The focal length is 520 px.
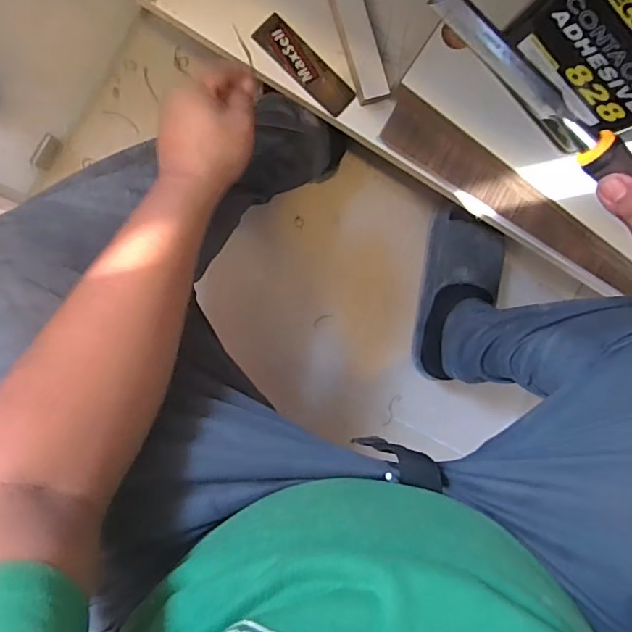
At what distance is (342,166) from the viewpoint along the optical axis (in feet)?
2.456

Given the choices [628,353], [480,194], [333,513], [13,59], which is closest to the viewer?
[333,513]

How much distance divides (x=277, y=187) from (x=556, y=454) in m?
0.419

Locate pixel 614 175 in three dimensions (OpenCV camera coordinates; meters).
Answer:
(0.191, -0.090, 0.320)

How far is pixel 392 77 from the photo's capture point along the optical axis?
611 mm

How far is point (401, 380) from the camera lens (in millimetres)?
789

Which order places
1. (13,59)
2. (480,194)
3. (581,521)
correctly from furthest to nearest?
(13,59)
(480,194)
(581,521)

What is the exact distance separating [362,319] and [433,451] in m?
0.220

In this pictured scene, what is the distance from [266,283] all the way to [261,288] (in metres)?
0.011

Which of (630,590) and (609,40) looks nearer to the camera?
(630,590)

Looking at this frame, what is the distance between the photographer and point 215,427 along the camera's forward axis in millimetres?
408

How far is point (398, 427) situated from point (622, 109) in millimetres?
501

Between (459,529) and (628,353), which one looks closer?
(459,529)

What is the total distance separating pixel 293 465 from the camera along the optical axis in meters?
0.411

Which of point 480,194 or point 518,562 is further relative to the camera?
point 480,194

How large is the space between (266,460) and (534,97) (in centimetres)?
32.0

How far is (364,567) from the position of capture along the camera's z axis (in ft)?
0.927

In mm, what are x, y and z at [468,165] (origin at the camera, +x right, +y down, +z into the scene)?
(186, -183, 618)

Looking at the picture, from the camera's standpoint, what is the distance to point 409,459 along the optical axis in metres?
0.416

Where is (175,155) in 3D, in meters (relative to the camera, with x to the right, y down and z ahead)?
(-0.107, -0.123, 0.398)

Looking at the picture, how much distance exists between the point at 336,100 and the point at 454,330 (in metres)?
0.324

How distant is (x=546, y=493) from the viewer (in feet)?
1.282

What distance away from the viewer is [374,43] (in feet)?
1.931
